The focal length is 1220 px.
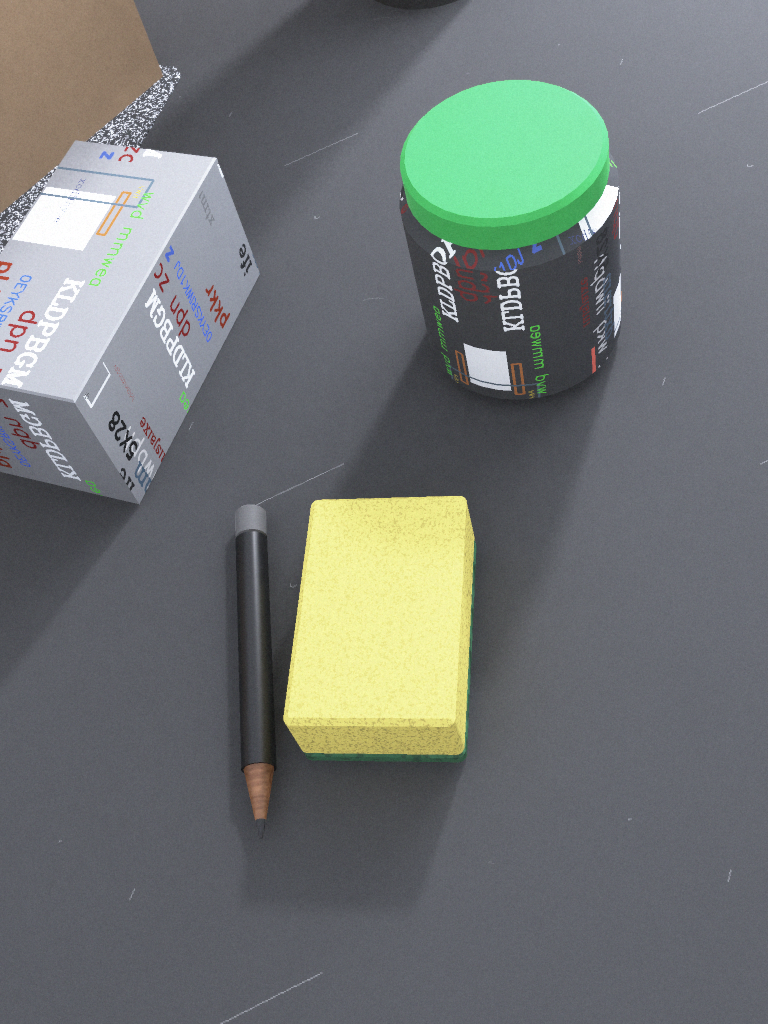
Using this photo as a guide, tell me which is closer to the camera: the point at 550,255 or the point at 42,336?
the point at 550,255

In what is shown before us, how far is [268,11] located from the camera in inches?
25.94

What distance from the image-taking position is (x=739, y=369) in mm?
480

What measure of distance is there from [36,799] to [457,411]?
0.714 ft

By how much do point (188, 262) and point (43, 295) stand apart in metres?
0.059

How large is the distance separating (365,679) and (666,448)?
15.4cm

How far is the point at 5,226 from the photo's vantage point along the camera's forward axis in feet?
1.976

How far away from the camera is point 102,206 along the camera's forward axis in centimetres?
49.2

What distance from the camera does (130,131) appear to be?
62.4 cm

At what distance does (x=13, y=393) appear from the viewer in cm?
45.0

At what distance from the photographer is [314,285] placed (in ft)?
1.788

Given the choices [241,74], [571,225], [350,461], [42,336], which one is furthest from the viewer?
[241,74]

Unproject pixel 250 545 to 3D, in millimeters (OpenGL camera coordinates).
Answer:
(-50, -13, -462)

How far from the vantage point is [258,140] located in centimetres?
60.4

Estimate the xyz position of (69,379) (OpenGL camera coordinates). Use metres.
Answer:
(-0.114, 0.048, -0.445)

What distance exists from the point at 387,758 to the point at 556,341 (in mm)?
166

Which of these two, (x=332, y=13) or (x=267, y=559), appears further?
(x=332, y=13)
